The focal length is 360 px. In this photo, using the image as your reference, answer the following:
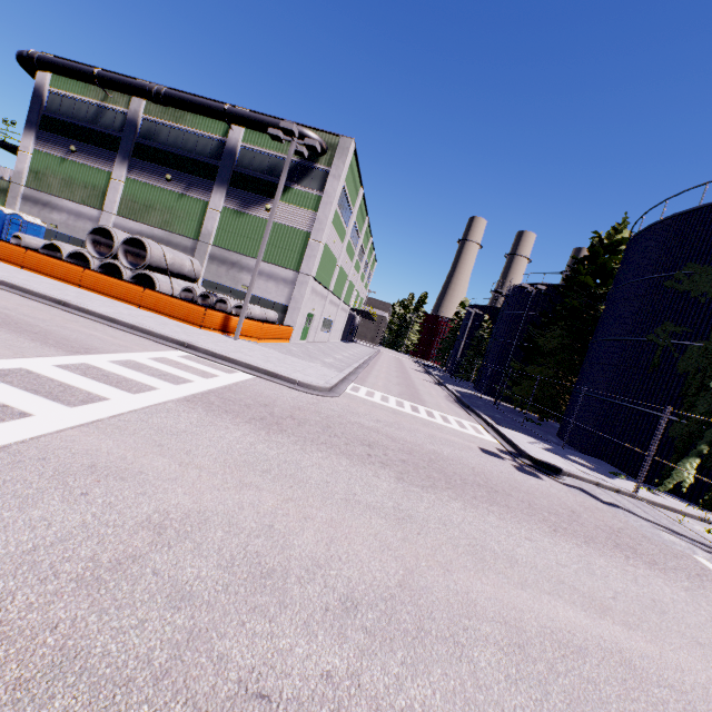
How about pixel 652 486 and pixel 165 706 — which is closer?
pixel 165 706

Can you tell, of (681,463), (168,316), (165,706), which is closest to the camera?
(165,706)

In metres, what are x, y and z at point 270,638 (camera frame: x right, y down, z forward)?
(-0.69, 2.29, 2.89)

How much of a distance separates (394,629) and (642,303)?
19.8 m

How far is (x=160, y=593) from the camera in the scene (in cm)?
297

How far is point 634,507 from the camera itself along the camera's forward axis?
10.5m

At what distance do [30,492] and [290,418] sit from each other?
5.42 m

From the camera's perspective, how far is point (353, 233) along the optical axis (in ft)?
122

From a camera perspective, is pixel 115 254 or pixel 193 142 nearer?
pixel 115 254

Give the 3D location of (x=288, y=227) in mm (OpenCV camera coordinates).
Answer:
(-4913, -9379, 25984)

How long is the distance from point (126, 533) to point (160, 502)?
0.63 meters

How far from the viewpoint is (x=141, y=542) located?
345cm

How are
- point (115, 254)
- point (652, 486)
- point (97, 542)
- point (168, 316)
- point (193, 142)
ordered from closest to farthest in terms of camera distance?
point (97, 542) < point (652, 486) < point (168, 316) < point (115, 254) < point (193, 142)

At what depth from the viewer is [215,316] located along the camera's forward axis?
17625 millimetres

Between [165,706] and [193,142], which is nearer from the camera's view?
[165,706]

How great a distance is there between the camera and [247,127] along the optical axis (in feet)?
80.8

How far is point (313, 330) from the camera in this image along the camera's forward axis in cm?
3297

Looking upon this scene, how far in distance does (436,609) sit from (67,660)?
3224 millimetres

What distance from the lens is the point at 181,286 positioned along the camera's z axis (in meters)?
22.7

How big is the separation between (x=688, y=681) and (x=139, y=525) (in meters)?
6.22

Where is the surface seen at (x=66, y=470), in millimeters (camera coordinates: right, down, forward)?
(-3380, 1330, 4152)

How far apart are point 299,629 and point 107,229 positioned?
25.0m

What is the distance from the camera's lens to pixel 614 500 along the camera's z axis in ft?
34.8
